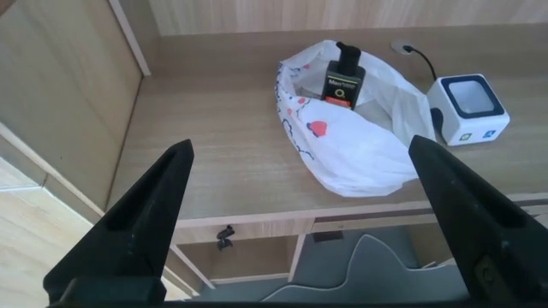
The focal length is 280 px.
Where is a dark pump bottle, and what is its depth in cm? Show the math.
Location: (345, 74)
Opposite edges: (327, 70), (362, 80)
Size in pixels = sqrt((362 - 327)**2 + (80 - 70)**2) = 36 px
Actual size ~ 5.8 cm
Depth = focal length * actual size / size in pixels = 280 * 5.8 / 36 = 45.1 cm
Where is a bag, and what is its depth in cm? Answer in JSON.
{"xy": [353, 152], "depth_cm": 37.4}
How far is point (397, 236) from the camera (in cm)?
111.9
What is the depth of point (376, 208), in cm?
42.7
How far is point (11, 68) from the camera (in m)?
0.269
